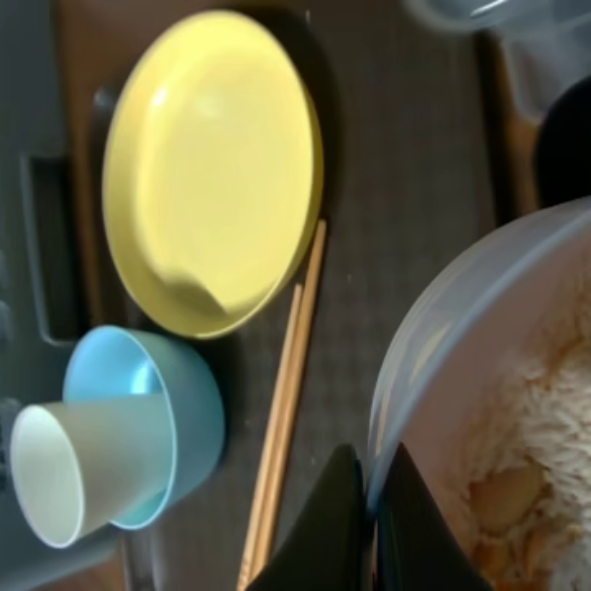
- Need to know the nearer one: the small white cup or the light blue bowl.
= small white cup
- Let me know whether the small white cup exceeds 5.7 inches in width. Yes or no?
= no
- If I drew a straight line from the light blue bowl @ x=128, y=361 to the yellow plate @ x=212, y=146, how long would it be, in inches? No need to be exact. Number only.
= 6
